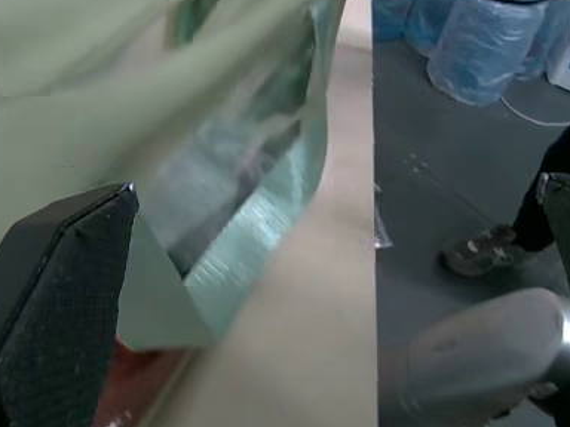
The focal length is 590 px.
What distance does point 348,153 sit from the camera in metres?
0.394

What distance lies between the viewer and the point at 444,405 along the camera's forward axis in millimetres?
508

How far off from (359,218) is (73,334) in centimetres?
28.8

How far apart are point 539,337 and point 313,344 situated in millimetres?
235

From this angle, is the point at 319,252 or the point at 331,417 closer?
the point at 331,417

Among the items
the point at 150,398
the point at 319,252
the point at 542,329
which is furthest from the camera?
the point at 542,329

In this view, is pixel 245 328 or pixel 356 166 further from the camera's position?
pixel 356 166

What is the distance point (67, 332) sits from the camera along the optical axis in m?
0.073

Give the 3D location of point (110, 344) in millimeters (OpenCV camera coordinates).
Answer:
(-26, 20, 89)

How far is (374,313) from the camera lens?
0.308 metres

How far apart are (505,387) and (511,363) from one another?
2.0cm

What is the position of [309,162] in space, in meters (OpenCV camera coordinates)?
(0.012, -0.025, 0.282)

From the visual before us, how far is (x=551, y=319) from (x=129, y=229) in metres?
0.413

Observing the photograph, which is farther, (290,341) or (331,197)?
(331,197)

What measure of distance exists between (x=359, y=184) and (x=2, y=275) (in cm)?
31.7

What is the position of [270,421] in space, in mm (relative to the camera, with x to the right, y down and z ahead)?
(-6, 89, 256)

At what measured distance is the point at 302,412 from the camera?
0.860ft

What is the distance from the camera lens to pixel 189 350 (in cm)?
27.0

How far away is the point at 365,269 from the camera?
0.327m

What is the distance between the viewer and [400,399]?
21.36 inches

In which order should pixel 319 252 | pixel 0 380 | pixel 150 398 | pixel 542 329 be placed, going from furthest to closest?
1. pixel 542 329
2. pixel 319 252
3. pixel 150 398
4. pixel 0 380

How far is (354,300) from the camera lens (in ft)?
1.019

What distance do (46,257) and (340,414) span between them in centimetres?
21.8
